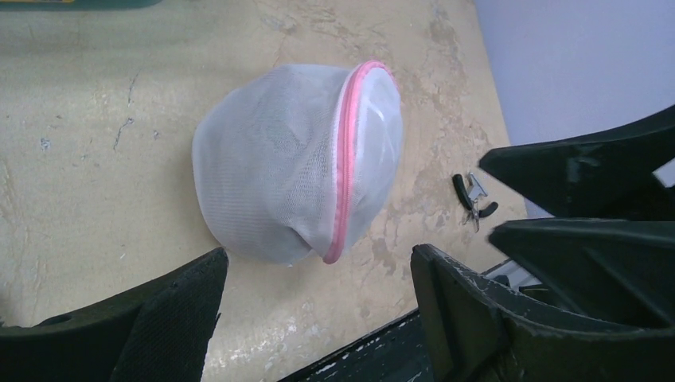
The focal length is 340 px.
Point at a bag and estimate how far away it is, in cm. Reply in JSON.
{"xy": [296, 142], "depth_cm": 20.1}
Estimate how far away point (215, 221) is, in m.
0.24
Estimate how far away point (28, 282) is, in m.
0.22
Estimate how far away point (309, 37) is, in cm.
39.9
